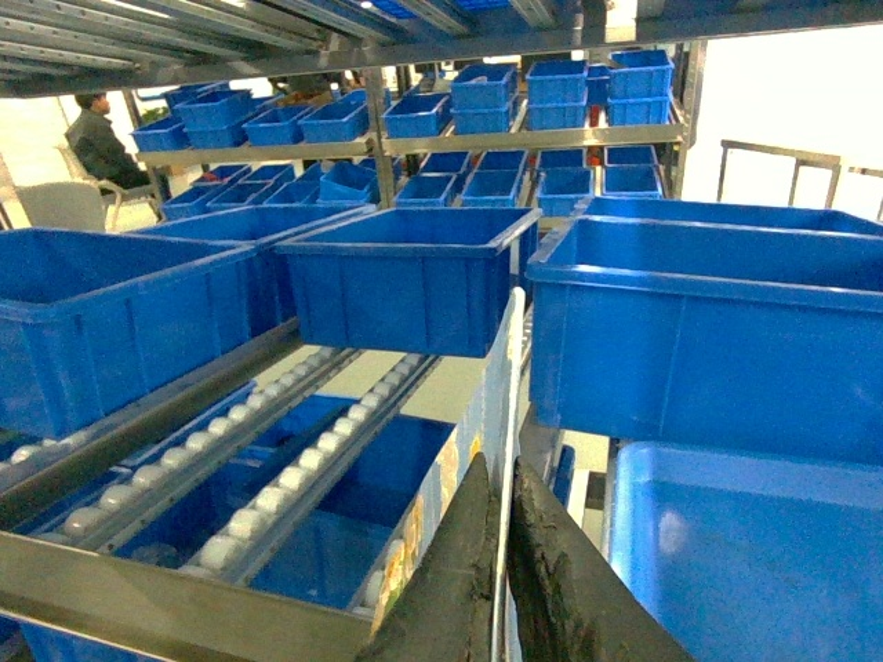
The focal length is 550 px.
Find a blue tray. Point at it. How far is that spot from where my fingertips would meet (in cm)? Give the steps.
Where the fingertips would meet: pixel (504, 468), depth ≈ 10.1 cm
Blue tray: pixel (436, 262), depth ≈ 74.9 cm
Ahead = object depth - fingertip depth = 74.9 - 10.1 = 64.8 cm
Right of the fingertips ≈ -3.4 cm
Down from the fingertips ≈ -13.2 cm
Total distance = sqrt(ahead^2 + right^2 + down^2) = sqrt(64.8^2 + (-3.4)^2 + (-13.2)^2) = 66.2 cm
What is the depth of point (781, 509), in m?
0.460
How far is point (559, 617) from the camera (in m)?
0.066
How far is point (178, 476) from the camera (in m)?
0.570
